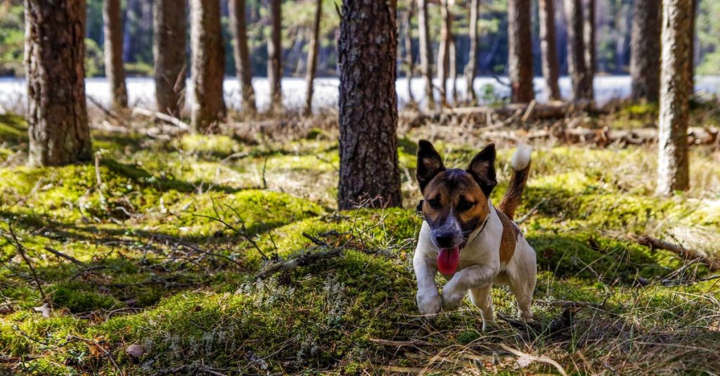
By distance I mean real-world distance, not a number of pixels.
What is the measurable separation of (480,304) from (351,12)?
326cm

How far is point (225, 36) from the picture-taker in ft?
190

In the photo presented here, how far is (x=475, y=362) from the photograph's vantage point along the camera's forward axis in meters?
2.97

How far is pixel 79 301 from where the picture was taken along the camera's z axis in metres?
4.22

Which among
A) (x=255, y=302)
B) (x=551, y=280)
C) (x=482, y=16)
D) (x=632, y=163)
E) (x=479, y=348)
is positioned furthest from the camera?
(x=482, y=16)

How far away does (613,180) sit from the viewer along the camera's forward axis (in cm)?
783

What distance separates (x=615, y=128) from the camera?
12227mm

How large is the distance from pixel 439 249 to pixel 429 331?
1.98 feet

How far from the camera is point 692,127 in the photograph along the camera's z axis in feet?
37.6

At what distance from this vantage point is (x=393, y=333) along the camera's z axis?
12.3 ft

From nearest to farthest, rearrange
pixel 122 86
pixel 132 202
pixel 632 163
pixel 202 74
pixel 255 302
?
pixel 255 302, pixel 132 202, pixel 632 163, pixel 202 74, pixel 122 86

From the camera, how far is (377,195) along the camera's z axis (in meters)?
5.62

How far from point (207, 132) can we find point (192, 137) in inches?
12.2

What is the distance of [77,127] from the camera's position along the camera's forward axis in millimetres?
6820

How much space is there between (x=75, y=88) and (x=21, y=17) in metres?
24.2

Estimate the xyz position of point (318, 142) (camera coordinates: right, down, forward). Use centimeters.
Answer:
(-85, -95, 1120)

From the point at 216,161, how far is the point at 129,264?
4233mm

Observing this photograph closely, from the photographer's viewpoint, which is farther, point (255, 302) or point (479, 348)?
point (255, 302)

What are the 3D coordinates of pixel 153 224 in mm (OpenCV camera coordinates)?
(-2488, 441, 6508)

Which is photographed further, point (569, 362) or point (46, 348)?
point (46, 348)

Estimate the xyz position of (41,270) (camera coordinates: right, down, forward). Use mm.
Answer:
(-2876, 744, 4879)

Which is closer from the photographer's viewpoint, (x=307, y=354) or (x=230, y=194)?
(x=307, y=354)

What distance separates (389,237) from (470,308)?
1165mm
